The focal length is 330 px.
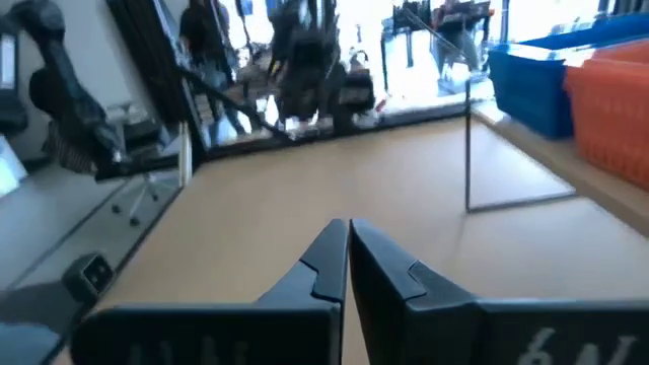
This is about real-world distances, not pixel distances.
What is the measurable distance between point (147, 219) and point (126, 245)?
79 millimetres

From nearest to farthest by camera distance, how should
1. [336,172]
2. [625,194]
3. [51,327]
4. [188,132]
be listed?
[625,194] → [51,327] → [336,172] → [188,132]

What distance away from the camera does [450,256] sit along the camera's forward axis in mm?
402

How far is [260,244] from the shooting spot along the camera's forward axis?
1.577ft

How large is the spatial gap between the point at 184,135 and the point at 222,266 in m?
0.428

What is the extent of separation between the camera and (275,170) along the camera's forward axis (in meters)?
0.703

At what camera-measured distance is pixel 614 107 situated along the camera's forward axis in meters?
0.220

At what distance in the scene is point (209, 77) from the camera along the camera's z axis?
2.447 feet

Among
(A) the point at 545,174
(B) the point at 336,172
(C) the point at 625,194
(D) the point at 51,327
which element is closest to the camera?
(C) the point at 625,194

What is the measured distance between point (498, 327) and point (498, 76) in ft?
1.227

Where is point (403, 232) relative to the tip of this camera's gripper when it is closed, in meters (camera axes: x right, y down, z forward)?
(0.098, 0.049, 0.347)

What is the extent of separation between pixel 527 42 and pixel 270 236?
1.334 feet

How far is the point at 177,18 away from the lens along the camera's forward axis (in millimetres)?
699

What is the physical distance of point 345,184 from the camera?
0.604m

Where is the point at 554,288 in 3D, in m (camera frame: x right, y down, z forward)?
(0.237, 0.108, 0.337)

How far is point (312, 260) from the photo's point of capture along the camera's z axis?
2.93 inches

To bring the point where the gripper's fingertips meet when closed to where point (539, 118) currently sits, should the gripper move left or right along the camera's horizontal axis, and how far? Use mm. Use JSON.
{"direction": "right", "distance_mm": 189}

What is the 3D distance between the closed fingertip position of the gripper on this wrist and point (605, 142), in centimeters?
23.5

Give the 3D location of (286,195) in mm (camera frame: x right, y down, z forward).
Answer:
(-70, 21, 603)

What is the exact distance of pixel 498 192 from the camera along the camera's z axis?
0.505 m

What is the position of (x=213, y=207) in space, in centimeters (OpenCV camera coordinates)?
(-20.4, 4.3, 60.3)

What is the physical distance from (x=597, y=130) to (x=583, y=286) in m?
0.185

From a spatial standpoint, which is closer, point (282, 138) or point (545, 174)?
point (545, 174)

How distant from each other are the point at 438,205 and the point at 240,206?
336 mm

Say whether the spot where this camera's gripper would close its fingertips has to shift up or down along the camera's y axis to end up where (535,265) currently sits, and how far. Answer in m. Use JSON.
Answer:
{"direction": "down", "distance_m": 0.073}

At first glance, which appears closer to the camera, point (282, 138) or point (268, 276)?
point (268, 276)
